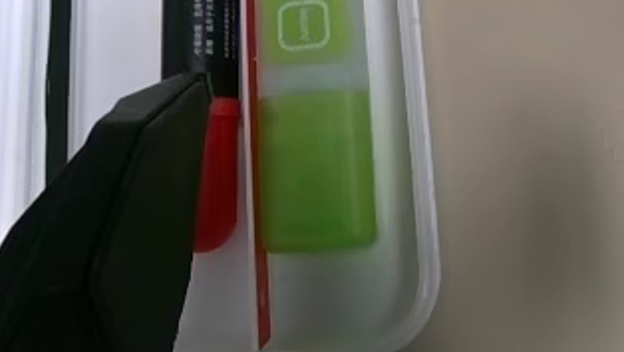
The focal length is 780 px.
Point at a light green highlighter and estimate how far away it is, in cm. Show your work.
Position in the image: (314, 68)
Edge pixels: (256, 34), (362, 28)
Apparent span = sqrt((362 - 256)^2 + (34 - 28)^2) = 106 px
True span: about 2.4 cm
Depth = focal length * true span / apparent span = 780 * 2.4 / 106 = 17.7 cm
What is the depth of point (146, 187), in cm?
9.5
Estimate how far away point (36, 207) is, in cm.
8.6
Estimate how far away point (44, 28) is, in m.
0.184
